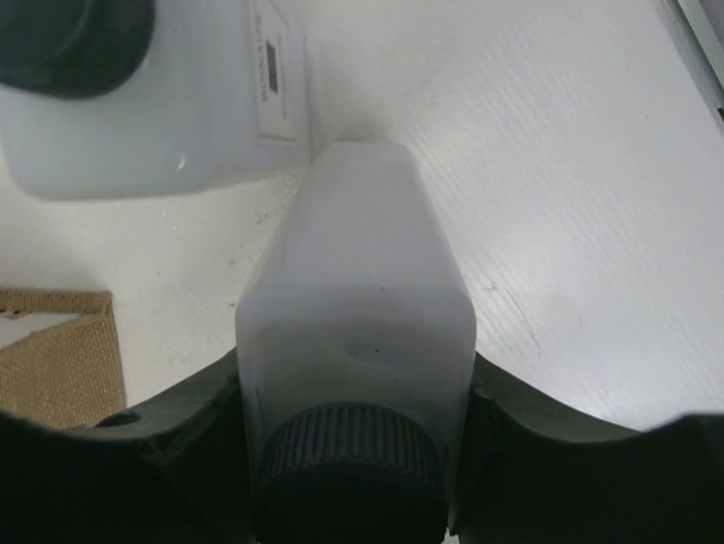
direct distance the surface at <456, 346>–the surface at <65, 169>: 8.7cm
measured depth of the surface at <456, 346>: 8.6cm
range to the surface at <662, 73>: 23.4cm
